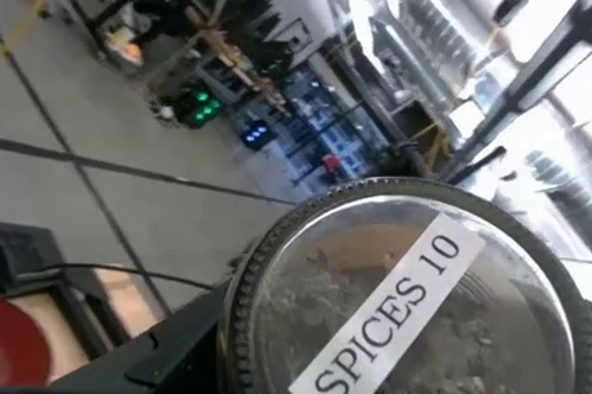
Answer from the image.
* **tool tip to the spice jar at pixel (401, 318) (inches):** 1.6
